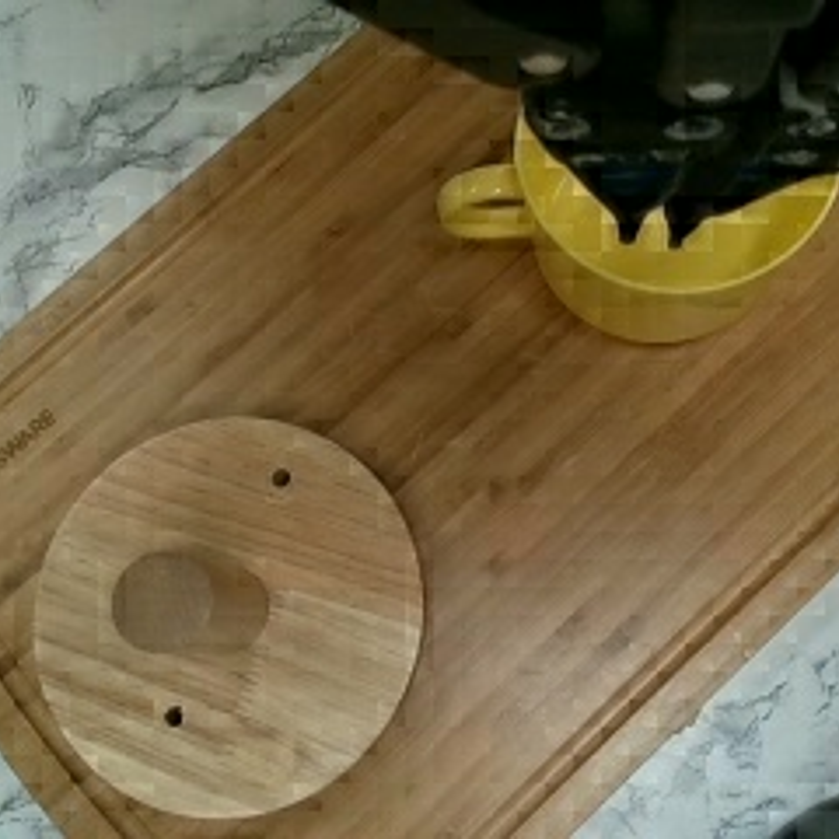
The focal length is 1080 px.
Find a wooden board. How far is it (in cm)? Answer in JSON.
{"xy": [641, 487], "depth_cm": 41.0}
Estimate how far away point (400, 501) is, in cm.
41.3
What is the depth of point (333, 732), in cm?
37.3
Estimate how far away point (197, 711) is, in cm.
37.7
